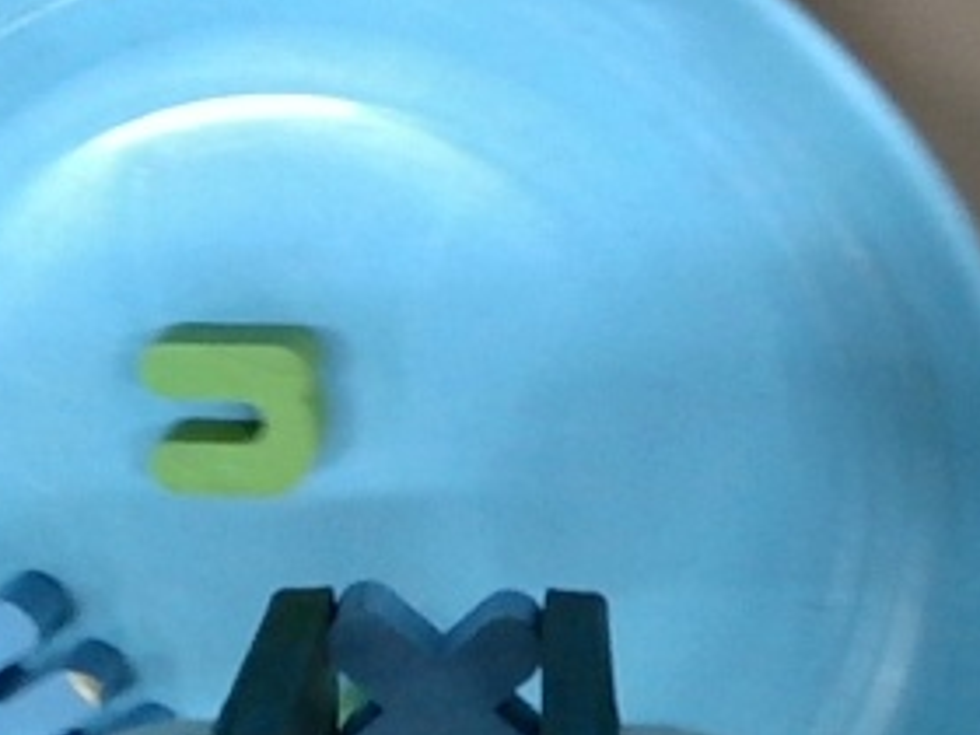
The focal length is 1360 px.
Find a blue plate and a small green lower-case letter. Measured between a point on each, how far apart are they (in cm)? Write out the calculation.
Blue plate: at (106, 71), depth ≈ 18.2 cm
Small green lower-case letter: at (264, 369), depth ≈ 18.4 cm
Offset in the image plane ≈ 4.5 cm
Depth offset = 18.4 - 18.2 = 0.2 cm
Total distance = √(offset in the image plane² + depth offset²) = √(4.5² + 0.2²) = 4.5 cm
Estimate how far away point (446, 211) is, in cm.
18.5
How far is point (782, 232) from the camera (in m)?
0.177
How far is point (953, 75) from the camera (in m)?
0.179
